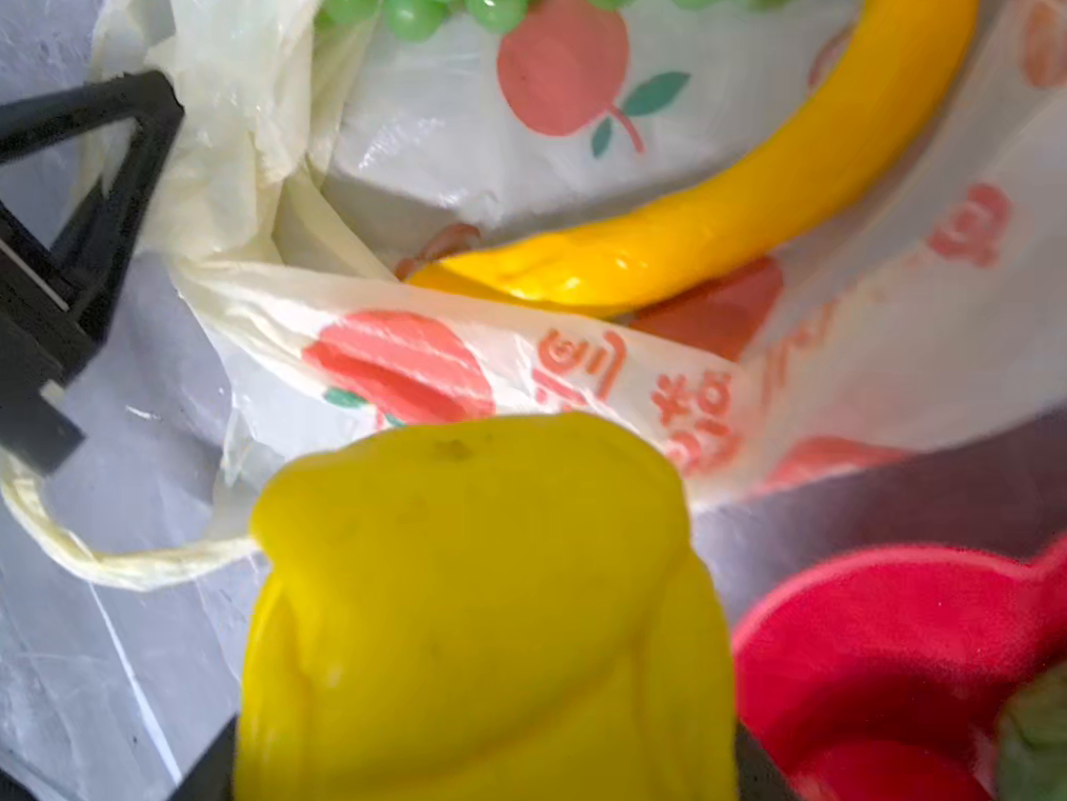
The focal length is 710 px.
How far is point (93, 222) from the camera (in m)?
0.209
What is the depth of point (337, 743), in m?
0.069
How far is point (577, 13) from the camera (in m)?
0.218
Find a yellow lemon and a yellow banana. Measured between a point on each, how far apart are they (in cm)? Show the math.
Yellow lemon: at (479, 660), depth ≈ 7.1 cm
Yellow banana: at (840, 113), depth ≈ 17.6 cm
Gap in the image plane ≈ 12.4 cm
Depth gap = 17.6 - 7.1 = 10.5 cm
Total distance = √(gap in the image plane² + depth gap²) = √(12.4² + 10.5²) = 16.2 cm
